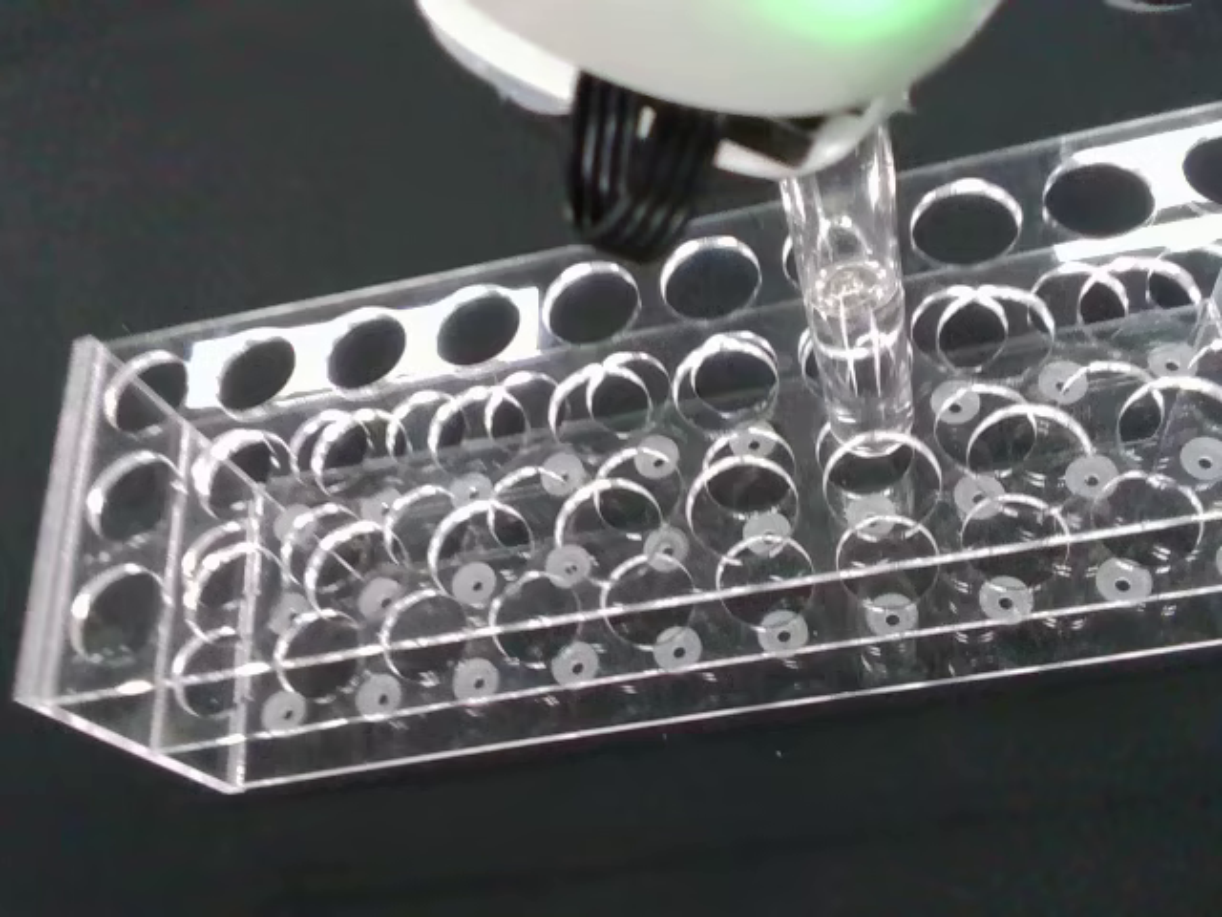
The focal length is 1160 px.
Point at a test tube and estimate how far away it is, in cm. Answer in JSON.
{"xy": [837, 205], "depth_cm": 17.1}
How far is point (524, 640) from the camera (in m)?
0.271
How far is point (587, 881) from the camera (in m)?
0.250
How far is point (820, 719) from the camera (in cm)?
25.5
